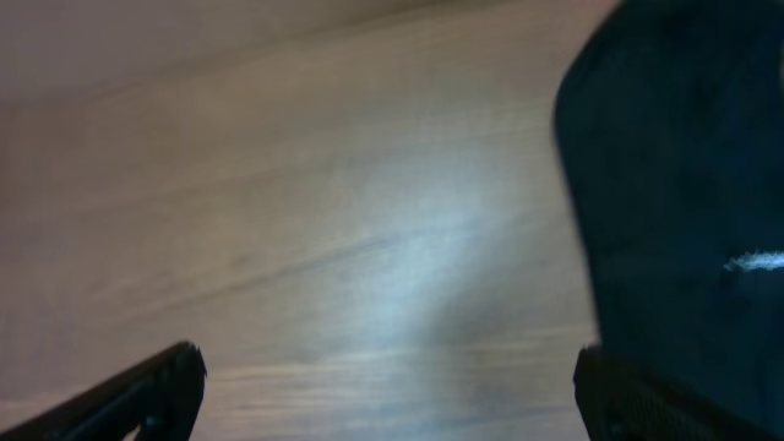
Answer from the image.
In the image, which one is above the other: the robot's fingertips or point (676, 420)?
The robot's fingertips.
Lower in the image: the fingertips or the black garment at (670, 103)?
The fingertips.
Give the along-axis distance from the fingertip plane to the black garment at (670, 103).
33.3 centimetres.
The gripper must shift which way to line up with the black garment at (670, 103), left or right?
Right.
